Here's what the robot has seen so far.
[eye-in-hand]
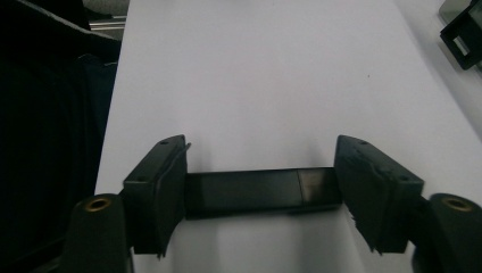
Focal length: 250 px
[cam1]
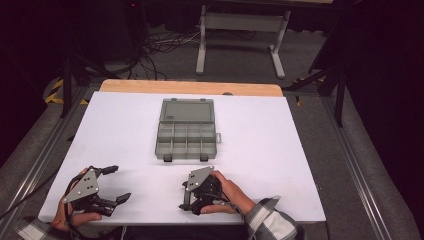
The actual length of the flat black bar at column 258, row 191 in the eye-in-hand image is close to 0.054 m.
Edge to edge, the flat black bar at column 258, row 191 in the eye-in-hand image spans 0.015 m.
